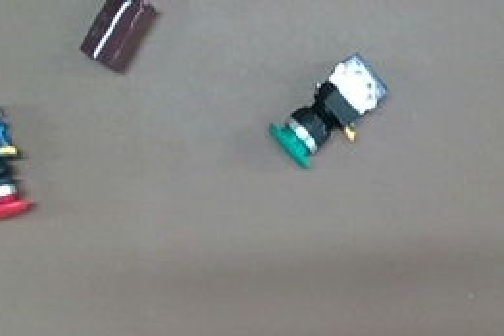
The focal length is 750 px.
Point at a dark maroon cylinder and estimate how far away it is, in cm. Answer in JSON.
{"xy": [122, 24], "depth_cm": 49.0}
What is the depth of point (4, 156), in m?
0.51
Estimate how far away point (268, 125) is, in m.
0.52
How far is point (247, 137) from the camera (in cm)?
52.4
